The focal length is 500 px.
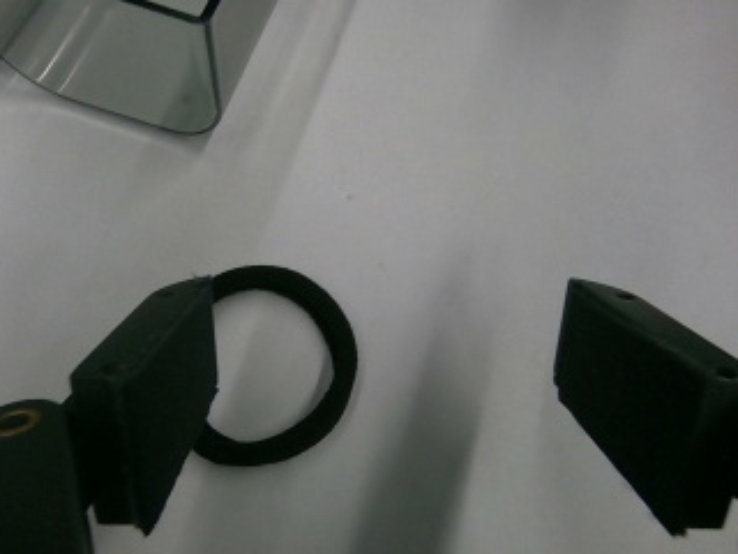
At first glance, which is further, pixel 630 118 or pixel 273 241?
pixel 630 118

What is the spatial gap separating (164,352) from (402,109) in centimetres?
11.3

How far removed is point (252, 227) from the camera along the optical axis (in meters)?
0.134

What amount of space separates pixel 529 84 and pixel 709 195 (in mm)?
68

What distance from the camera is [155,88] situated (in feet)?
0.404

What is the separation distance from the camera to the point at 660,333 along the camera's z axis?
74mm

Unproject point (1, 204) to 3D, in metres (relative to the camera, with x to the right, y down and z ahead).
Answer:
(-0.095, -0.019, 0.124)

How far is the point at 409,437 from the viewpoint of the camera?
0.123m

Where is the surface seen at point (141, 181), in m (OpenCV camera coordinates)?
(-0.062, -0.026, 0.133)

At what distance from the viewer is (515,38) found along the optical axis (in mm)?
175

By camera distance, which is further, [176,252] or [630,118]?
[630,118]

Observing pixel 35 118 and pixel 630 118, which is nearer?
pixel 35 118

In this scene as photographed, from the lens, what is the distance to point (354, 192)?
0.470 feet

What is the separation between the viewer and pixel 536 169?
0.157m

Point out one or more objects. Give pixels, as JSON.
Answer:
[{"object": "black ring", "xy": [273, 365]}]

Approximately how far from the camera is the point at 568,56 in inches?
6.92

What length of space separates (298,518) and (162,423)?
0.181 ft

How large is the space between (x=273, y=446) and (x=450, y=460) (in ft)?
0.143
